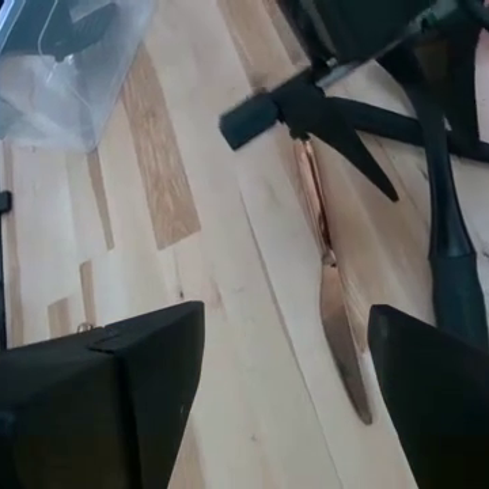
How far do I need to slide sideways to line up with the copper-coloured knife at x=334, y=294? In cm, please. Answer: Best guess: 5.3cm to the right.
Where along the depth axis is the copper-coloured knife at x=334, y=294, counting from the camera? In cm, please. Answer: Around 31.9cm.
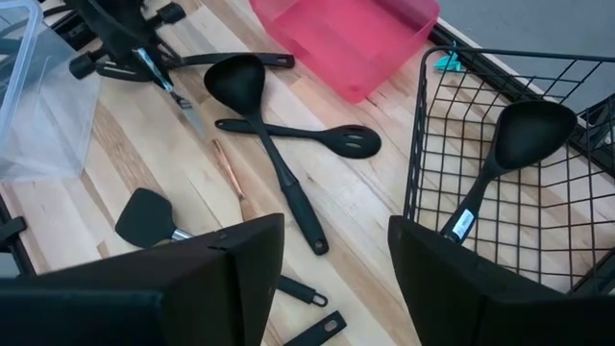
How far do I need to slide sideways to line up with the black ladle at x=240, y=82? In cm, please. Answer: Best guess: 11.7cm to the left.
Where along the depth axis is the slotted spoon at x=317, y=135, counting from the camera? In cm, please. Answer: Around 47.4cm.
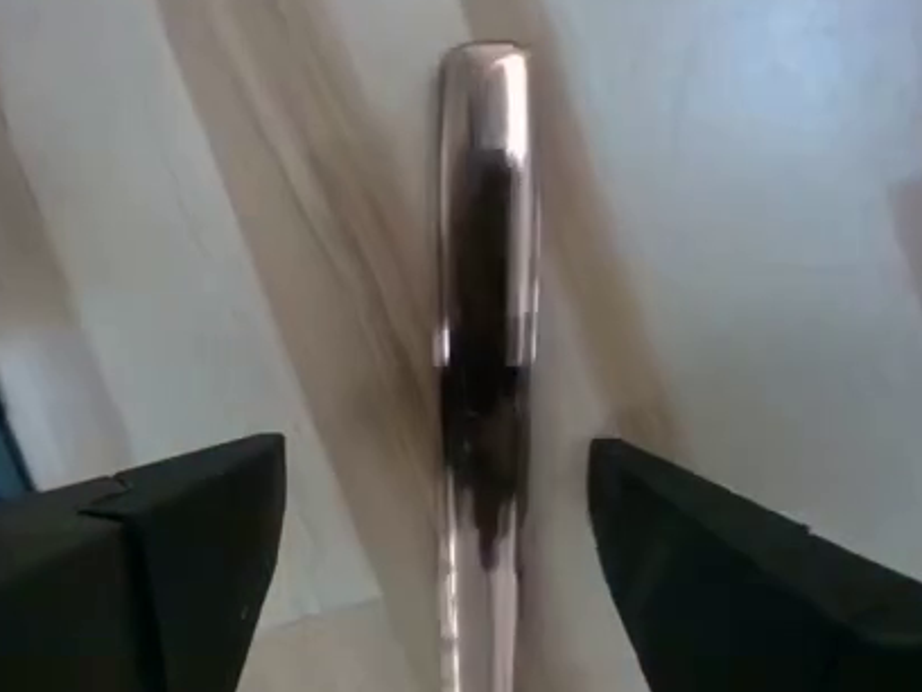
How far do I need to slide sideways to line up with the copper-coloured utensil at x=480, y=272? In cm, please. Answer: Best guess: 0.4cm to the right.
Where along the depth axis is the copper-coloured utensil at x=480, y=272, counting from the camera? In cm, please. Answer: Around 9.7cm.
